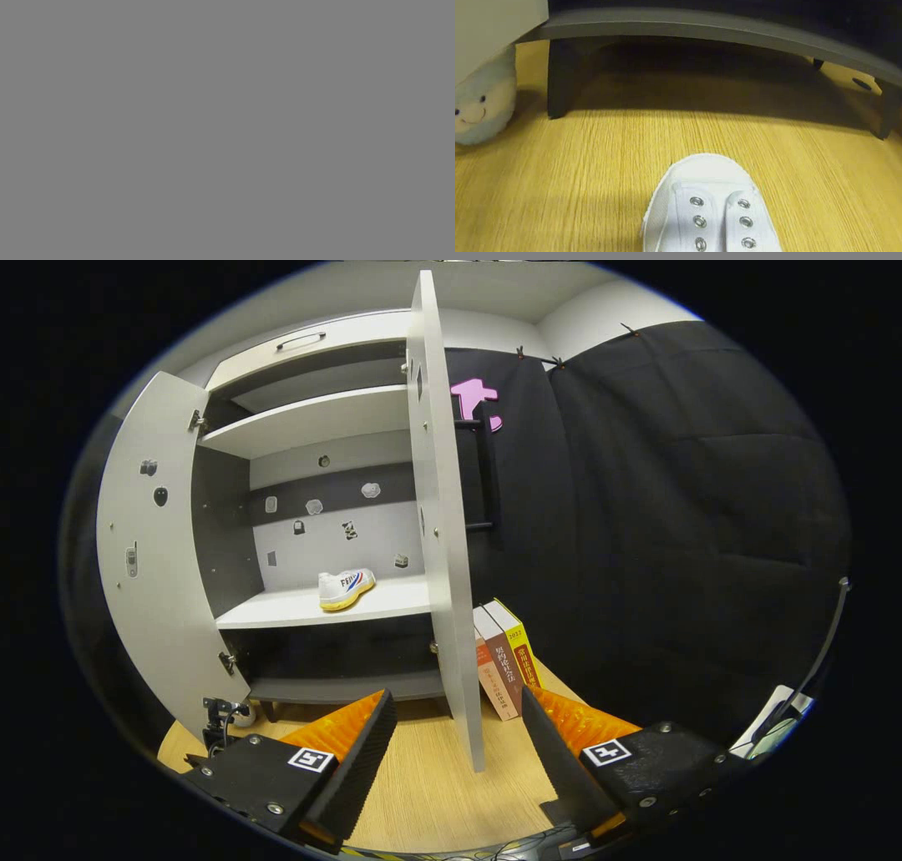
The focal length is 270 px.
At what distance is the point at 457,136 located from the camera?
0.25 m

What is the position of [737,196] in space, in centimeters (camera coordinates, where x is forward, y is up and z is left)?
(16.7, -5.1, -3.9)

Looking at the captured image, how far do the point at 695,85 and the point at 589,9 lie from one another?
196 millimetres

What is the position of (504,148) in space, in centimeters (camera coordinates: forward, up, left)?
(26.2, -1.8, 19.7)

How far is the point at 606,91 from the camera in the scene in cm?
36.5

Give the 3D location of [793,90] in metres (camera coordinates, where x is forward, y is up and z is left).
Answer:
(0.439, 0.078, -0.198)

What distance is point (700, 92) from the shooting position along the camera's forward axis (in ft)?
1.26

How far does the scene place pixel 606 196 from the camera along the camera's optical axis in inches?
8.70

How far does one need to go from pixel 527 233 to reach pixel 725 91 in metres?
0.33

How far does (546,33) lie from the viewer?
22.7 centimetres

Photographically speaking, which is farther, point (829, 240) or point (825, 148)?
point (825, 148)

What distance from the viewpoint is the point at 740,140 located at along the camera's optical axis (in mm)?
304

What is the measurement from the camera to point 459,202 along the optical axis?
0.638 feet

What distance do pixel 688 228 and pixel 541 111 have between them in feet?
0.90

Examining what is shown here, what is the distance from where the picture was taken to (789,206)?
234 mm

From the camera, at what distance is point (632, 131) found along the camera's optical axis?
29.7cm

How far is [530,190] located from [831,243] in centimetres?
29.2

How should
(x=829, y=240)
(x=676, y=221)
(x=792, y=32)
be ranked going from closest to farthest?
1. (x=676, y=221)
2. (x=829, y=240)
3. (x=792, y=32)

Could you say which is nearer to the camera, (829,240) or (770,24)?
(829,240)

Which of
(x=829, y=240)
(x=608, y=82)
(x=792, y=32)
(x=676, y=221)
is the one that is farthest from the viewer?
(x=608, y=82)

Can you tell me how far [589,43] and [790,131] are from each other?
0.28 meters

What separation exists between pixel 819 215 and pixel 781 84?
29.2 cm

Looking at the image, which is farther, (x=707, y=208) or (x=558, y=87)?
(x=558, y=87)
